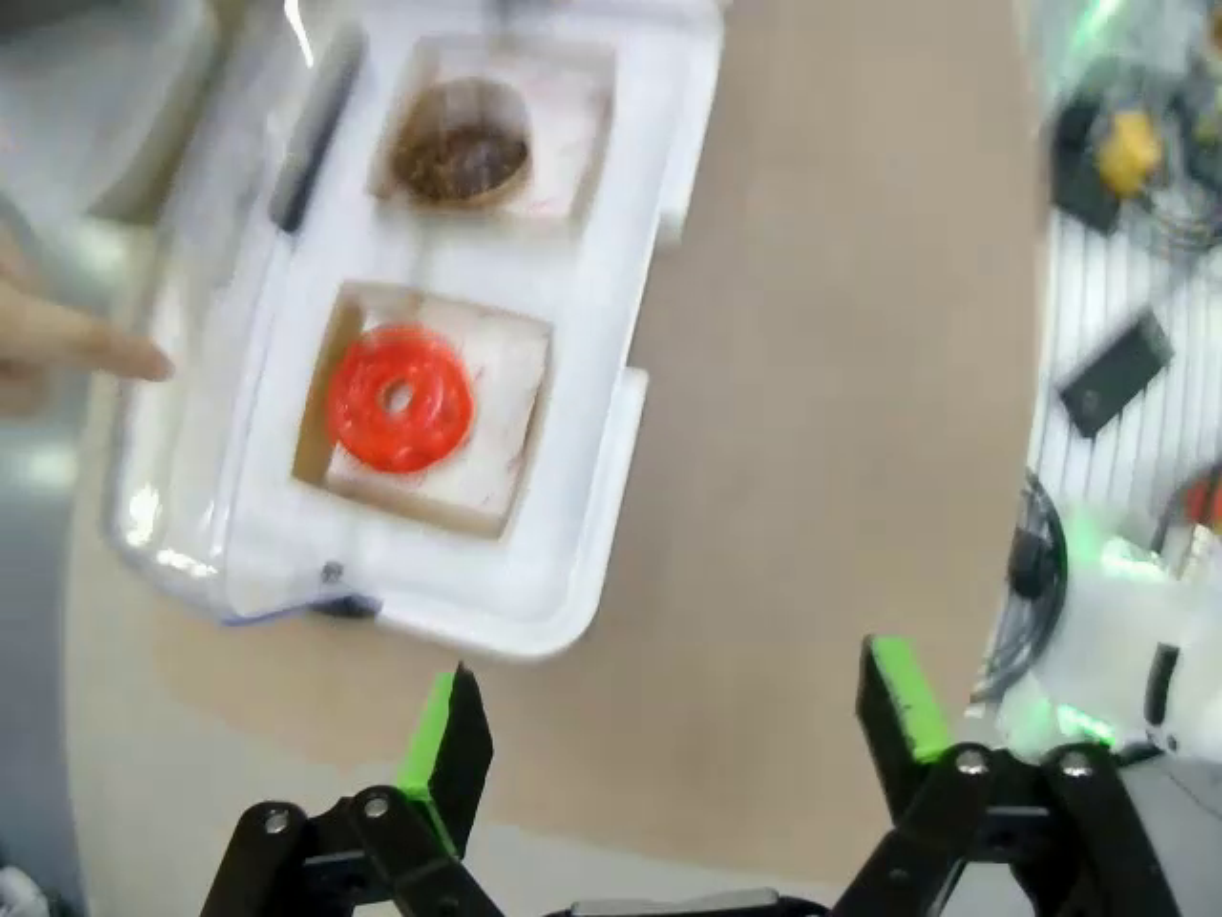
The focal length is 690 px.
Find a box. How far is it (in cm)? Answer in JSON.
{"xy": [468, 491], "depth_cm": 41.4}
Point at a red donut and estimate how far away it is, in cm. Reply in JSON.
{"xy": [396, 362], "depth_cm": 39.2}
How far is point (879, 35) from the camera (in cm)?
41.6
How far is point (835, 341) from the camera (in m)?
0.41
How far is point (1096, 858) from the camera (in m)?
0.06
